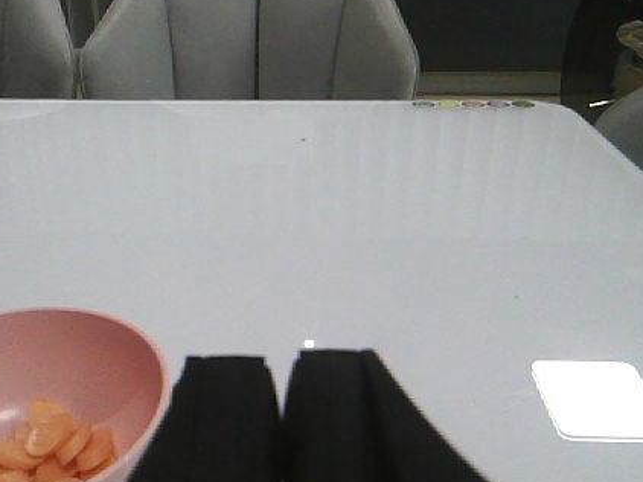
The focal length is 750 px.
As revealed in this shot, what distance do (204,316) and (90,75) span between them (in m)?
0.67

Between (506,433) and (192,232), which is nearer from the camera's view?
(506,433)

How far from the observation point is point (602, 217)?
0.61 metres

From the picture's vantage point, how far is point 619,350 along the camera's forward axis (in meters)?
0.45

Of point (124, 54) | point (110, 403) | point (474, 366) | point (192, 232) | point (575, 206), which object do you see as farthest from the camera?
point (124, 54)

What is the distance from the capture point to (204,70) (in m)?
1.12

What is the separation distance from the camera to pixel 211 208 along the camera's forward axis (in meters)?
0.60

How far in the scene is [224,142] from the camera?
2.430 ft

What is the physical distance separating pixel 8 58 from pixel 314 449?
1.12 metres

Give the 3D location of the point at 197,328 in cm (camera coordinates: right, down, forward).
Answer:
(-7.6, 5.3, 45.6)

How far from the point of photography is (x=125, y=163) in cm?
68.3

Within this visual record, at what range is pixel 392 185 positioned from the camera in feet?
2.15

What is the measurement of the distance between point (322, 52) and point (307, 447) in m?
1.05

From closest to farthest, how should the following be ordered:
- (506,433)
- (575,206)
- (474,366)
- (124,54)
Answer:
(506,433)
(474,366)
(575,206)
(124,54)

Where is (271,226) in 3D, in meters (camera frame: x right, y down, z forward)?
(-0.038, -0.011, 0.578)

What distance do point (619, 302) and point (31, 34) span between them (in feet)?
2.86

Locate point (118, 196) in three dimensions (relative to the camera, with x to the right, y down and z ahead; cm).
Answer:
(-17.2, -3.8, 62.2)

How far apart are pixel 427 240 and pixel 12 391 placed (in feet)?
1.04

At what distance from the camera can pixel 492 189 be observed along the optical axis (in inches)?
25.67

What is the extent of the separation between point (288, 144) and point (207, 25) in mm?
458

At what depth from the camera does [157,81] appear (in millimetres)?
1094

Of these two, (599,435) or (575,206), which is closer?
(599,435)

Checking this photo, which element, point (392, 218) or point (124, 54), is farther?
point (124, 54)
